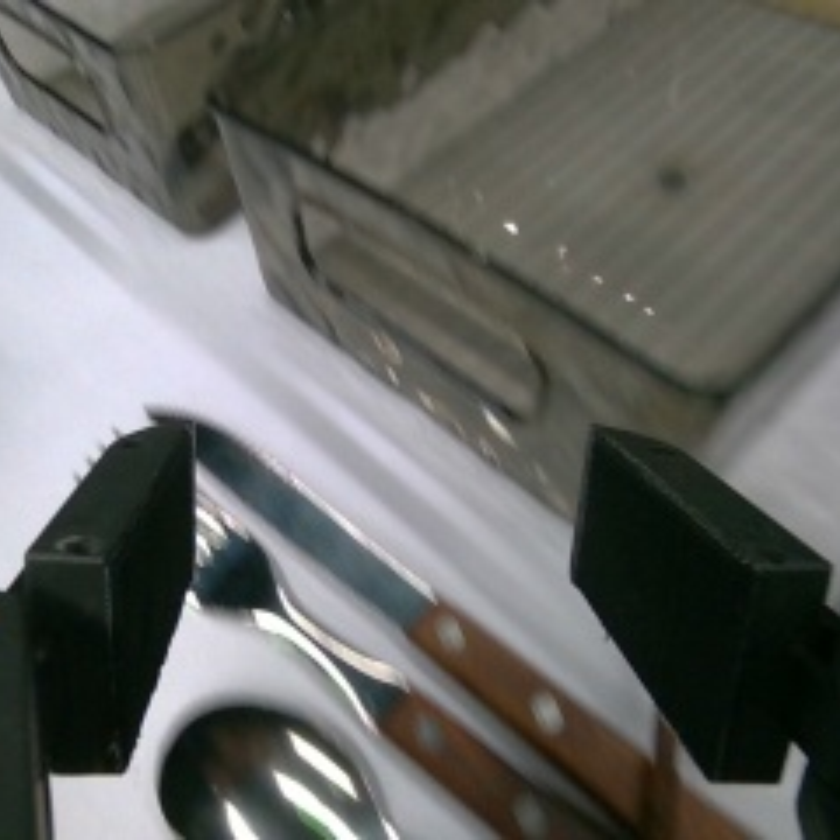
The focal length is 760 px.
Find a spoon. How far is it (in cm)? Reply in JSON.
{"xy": [271, 789], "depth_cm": 17.0}
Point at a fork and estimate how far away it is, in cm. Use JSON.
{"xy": [271, 614], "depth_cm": 20.0}
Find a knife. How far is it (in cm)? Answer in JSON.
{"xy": [358, 568], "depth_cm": 20.0}
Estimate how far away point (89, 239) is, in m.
0.295
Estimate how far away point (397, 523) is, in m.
0.209
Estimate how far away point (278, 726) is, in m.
0.176
